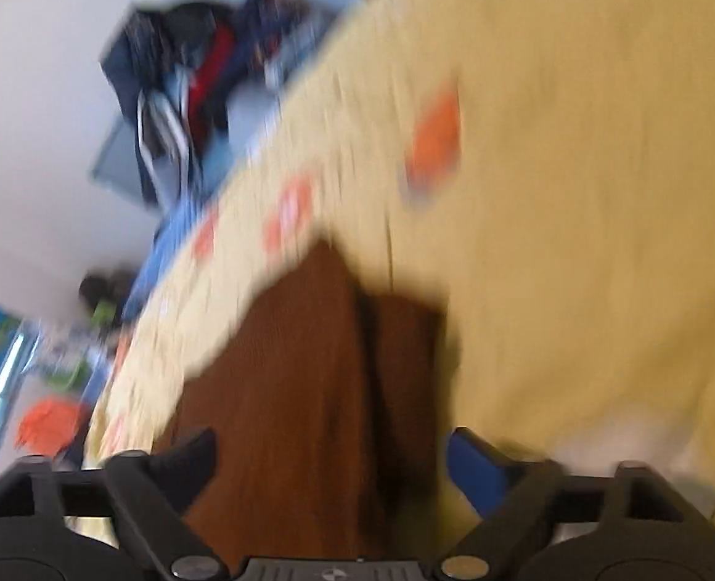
Operator: Estimate how far from the lens the point at x=111, y=198 is. I need it in cm.
Robot: The point at x=111, y=198 sits about 262.5 centimetres away.
Operator: The point at x=420, y=293 or the point at x=525, y=248, farther from camera?
Robot: The point at x=420, y=293 is the farther one.
Operator: the point at x=243, y=132 further than 110 centimetres from cam
Yes or no?
Robot: Yes
Operator: I'd like to know the distance between the point at x=525, y=248 and the point at x=386, y=238. I need it in cm.
Robot: They're about 11.0 centimetres apart.
Operator: How much greater is the camera distance to the point at x=39, y=361 than to the point at x=595, y=500? I need it in cm.
Robot: 218.1 centimetres behind.
Operator: I'd like the distance from the camera to the point at x=386, y=238. I need it in cm.
Robot: 28.3 centimetres or so.
Operator: Estimate how far the point at x=595, y=500 lies from the point at x=111, y=198 in the physical scene. I need it in cm.
Robot: Roughly 309.3 centimetres in a straight line.
